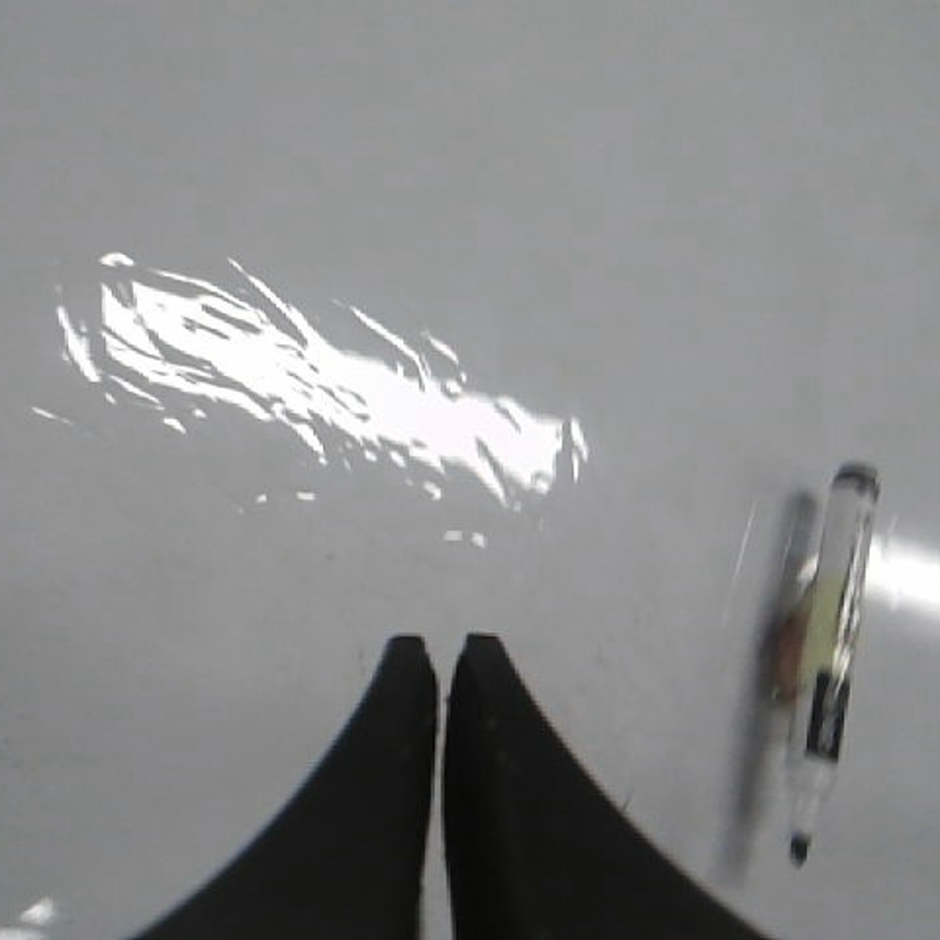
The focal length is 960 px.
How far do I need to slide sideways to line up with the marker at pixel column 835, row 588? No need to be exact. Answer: right: 5 inches
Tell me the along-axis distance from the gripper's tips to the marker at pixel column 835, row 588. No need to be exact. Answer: 7 inches
